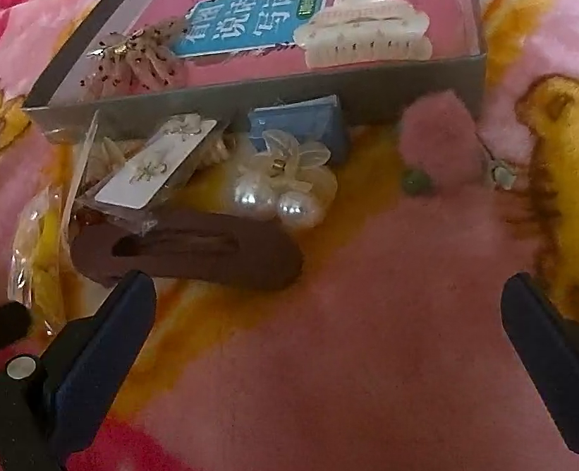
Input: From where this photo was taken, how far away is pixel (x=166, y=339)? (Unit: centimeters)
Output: Roughly 17.6 cm.
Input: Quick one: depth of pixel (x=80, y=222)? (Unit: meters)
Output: I'd estimate 0.192 m.
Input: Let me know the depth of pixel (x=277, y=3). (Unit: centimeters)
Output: Its depth is about 28.6 cm.
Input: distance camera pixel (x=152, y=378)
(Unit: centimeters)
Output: Roughly 16.9 cm from the viewpoint.
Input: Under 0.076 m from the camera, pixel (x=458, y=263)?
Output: no
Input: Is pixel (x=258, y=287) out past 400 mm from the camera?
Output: no
